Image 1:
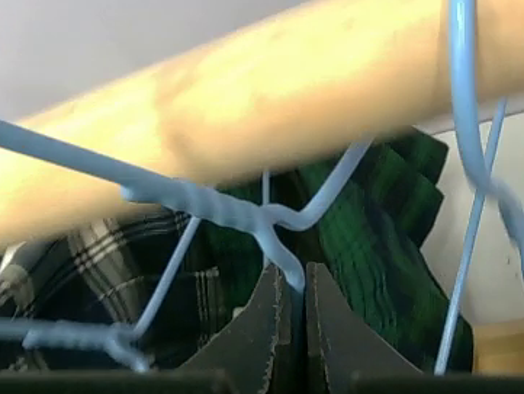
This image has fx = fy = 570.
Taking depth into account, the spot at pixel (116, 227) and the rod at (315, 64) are 305 millimetres apart.
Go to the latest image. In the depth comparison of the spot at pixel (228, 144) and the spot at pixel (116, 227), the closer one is the spot at pixel (228, 144).
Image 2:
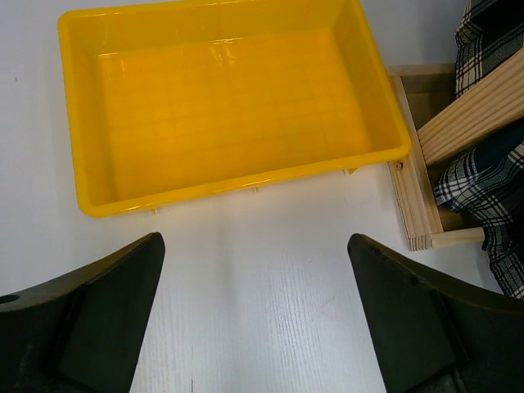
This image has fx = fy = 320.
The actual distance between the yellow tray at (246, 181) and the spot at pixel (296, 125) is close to 132 millimetres.
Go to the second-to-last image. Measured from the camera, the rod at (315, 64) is 97 millimetres away.
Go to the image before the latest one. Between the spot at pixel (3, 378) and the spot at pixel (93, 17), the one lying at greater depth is the spot at pixel (93, 17).
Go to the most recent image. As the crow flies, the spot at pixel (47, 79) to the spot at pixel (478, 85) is 489 millimetres.
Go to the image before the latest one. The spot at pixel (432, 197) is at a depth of 598 millimetres.
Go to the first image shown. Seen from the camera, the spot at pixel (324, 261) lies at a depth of 302 millimetres.
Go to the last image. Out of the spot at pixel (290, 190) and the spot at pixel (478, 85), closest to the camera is the spot at pixel (478, 85).
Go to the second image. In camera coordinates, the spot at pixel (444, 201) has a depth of 332 millimetres.
